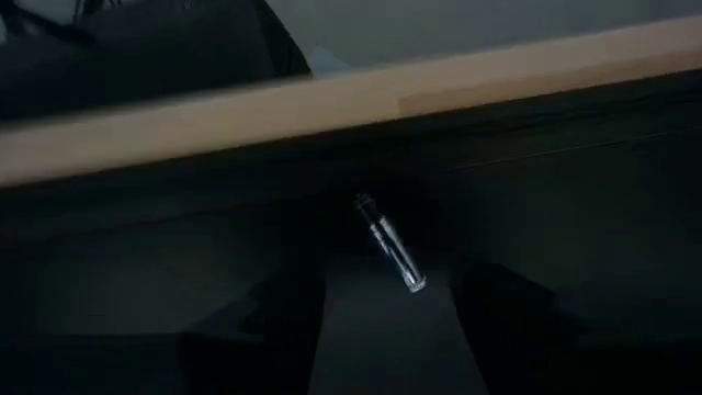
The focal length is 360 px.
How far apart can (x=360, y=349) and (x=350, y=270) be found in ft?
0.105

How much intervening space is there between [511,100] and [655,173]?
0.065 m

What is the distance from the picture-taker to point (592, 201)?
13.4cm

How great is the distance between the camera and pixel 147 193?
0.413ft

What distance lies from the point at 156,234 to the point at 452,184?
4.51 inches

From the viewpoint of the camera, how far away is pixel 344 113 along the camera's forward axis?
0.410 ft

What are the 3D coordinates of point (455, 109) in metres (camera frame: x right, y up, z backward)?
(0.035, 0.032, -0.122)

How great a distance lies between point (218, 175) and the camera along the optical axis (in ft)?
0.408

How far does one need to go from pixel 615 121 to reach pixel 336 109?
98mm

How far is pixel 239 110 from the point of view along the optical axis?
0.414ft

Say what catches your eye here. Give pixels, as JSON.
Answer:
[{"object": "pale battery", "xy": [391, 244]}]

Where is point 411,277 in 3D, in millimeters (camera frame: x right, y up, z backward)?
(22, -29, -136)

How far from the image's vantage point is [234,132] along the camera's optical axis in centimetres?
12.6

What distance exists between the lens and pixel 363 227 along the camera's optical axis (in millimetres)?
133

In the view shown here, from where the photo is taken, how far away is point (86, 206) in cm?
12.8
